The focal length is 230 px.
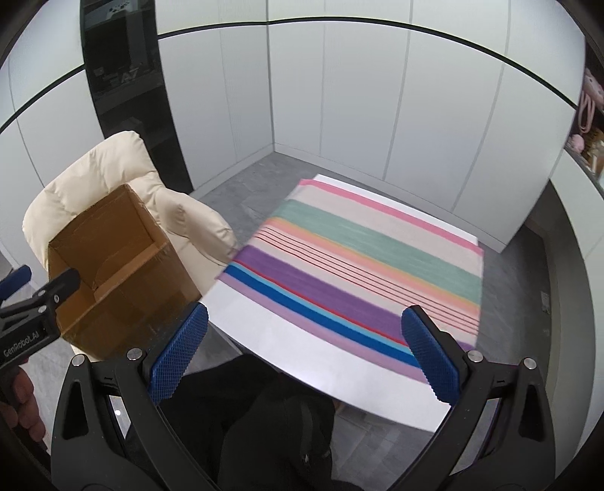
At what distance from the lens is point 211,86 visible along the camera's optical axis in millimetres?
1037

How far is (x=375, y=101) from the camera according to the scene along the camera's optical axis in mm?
1061

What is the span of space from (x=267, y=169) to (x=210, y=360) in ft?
4.209

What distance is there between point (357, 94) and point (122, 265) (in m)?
1.335

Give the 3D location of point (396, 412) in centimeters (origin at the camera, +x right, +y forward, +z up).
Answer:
(16.1, 29.5, -30.1)

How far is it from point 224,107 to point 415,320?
1473mm

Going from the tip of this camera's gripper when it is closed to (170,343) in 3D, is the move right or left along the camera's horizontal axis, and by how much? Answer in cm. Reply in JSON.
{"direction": "left", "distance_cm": 5.2}

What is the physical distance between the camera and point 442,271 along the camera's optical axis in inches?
19.23

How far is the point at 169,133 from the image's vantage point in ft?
3.260

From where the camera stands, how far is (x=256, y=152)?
163.0 centimetres

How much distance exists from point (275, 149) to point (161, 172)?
0.954m

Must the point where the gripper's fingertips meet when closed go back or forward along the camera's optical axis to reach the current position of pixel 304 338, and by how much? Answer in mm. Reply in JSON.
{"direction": "forward", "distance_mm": 269}

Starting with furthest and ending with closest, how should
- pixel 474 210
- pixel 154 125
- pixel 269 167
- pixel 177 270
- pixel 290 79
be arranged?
pixel 269 167 > pixel 290 79 > pixel 474 210 > pixel 154 125 > pixel 177 270

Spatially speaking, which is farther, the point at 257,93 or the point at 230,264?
the point at 257,93

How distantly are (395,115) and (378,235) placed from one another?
86.3cm

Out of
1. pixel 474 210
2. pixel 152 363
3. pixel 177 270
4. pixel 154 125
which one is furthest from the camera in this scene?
pixel 474 210

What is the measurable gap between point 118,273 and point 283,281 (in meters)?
0.491

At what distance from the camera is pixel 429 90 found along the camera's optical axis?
33.09 inches

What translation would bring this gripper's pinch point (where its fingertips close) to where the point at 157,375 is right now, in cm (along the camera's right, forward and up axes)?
(-5.1, -7.1, -1.1)

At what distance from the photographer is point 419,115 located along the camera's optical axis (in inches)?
37.86

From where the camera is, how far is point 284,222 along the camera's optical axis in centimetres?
59.3

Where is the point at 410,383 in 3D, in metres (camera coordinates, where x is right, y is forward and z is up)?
(0.195, 0.328, -0.263)

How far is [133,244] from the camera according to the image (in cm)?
53.7

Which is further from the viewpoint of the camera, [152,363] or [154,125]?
[154,125]

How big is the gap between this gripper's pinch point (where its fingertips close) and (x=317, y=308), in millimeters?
326

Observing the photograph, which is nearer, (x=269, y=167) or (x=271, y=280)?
(x=271, y=280)

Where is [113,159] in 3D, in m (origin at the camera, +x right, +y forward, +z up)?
(-0.586, 0.512, 0.244)
